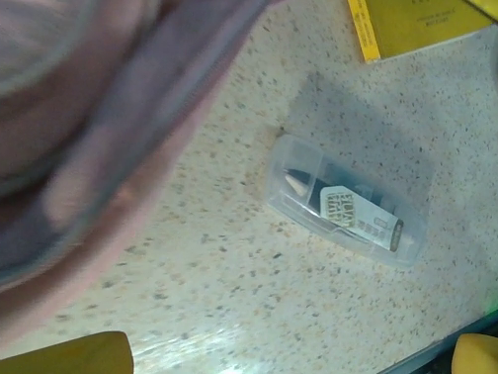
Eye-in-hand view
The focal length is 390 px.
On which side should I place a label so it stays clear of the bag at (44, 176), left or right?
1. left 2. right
2. right
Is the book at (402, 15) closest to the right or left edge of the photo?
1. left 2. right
2. right
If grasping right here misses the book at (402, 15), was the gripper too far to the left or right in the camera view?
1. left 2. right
1. left
